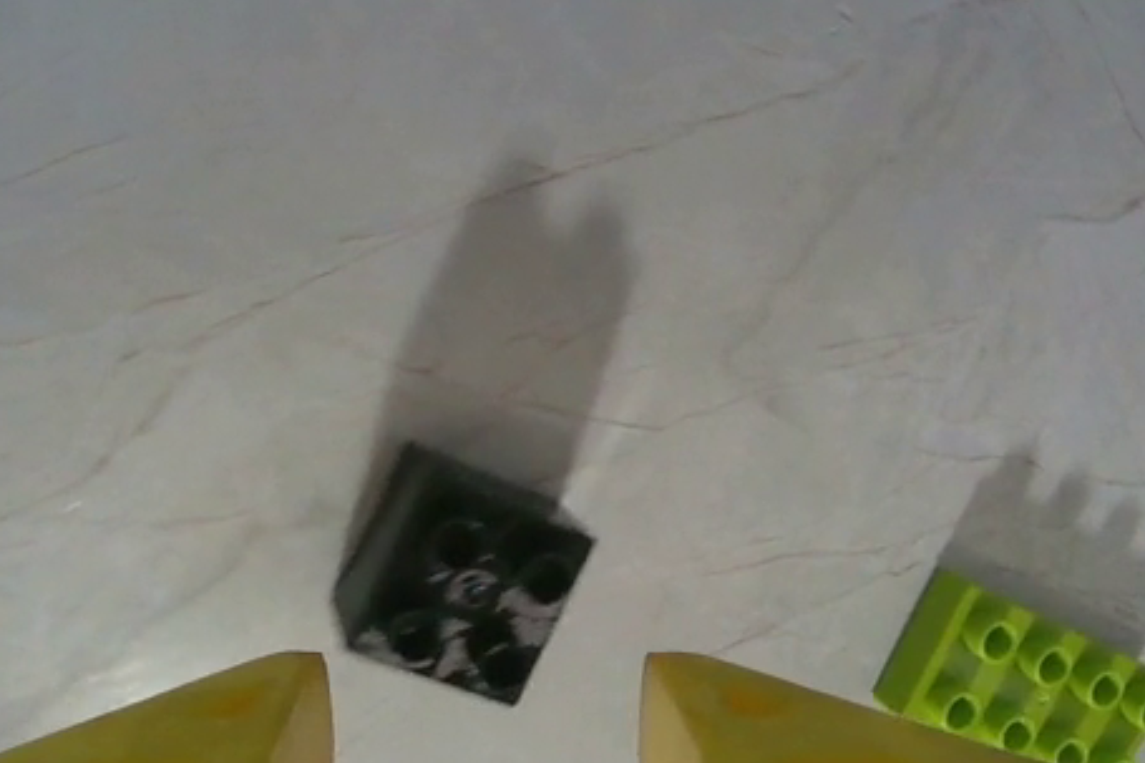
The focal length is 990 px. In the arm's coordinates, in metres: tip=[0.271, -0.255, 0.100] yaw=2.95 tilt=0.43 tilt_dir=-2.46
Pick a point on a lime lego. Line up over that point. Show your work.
Lime lego: pixel (1025, 671)
Where the gripper would land: (348, 480)
Offset right in the picture ~ 0.136 m
Offset up in the picture ~ -0.049 m
Picture right, in the arm's axes = (cos(yaw), sin(yaw)) = (cos(2.95), sin(2.95)) = (-0.982, 0.190)
Picture up, in the arm's axes = (-sin(yaw), cos(yaw)) = (-0.190, -0.982)
Move = offset right * picture right + offset up * picture up = 0.136 * (-0.982, 0.190) + (-0.049) * (-0.190, -0.982) = (-0.124, 0.074) m
Target = tip + move = (0.271, -0.255) + (-0.124, 0.074) = (0.147, -0.181) m
Length of the move = sqrt((-0.124)**2 + 0.074**2) = 0.144 m
Lined up already (within 0.02 m)? 0.144 >= 0.02, so no
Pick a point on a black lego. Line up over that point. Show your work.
Black lego: pixel (461, 605)
Where the gripper would land: (348, 480)
Offset right in the picture ~ 0.014 m
Offset up in the picture ~ -0.016 m
Picture right, in the arm's axes = (cos(yaw), sin(yaw)) = (cos(2.95), sin(2.95)) = (-0.982, 0.190)
Picture up, in the arm's axes = (-sin(yaw), cos(yaw)) = (-0.190, -0.982)
Move = offset right * picture right + offset up * picture up = 0.014 * (-0.982, 0.190) + (-0.016) * (-0.190, -0.982) = (-0.011, 0.018) m
Target = tip + move = (0.271, -0.255) + (-0.011, 0.018) = (0.260, -0.237) m
Length of the move = sqrt((-0.011)**2 + 0.018**2) = 0.021 m
Lined up already (within 0.02 m)? 0.021 >= 0.02, so no
